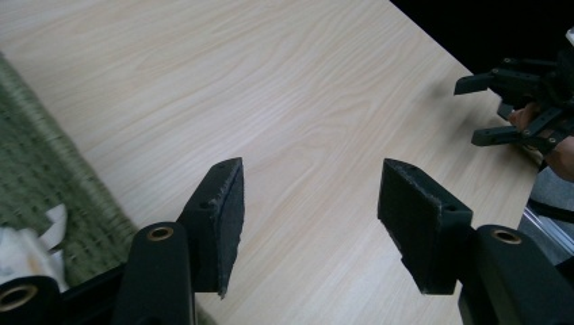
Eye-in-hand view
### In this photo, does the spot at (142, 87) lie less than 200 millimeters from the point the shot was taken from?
nope

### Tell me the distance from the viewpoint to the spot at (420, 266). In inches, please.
3.1 inches

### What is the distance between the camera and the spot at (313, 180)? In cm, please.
30.0 centimeters

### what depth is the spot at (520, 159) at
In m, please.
0.414 meters

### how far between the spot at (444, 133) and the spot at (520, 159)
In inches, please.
5.1 inches

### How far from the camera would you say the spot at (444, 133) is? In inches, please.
15.3 inches

